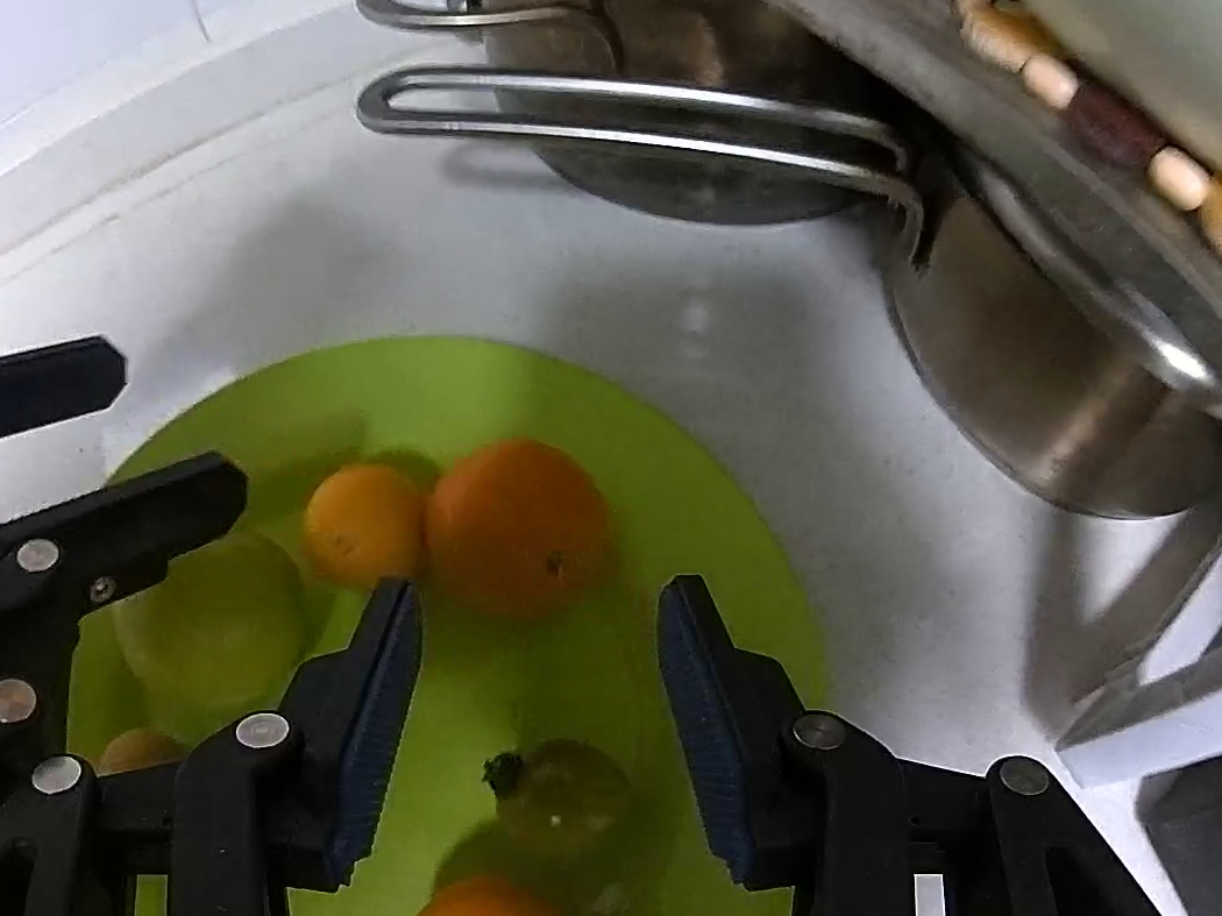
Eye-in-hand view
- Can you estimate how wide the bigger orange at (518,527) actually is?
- 0.042 m
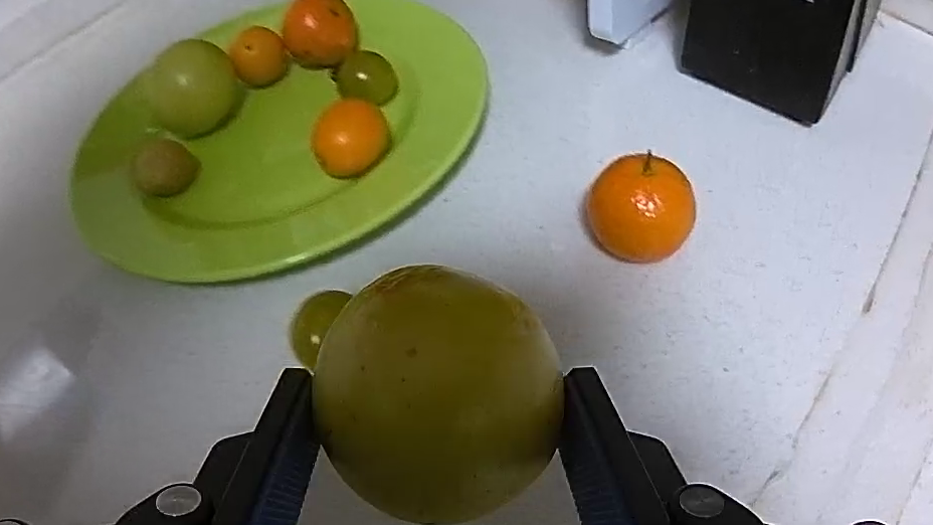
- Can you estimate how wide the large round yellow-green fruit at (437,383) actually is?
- 0.044 m
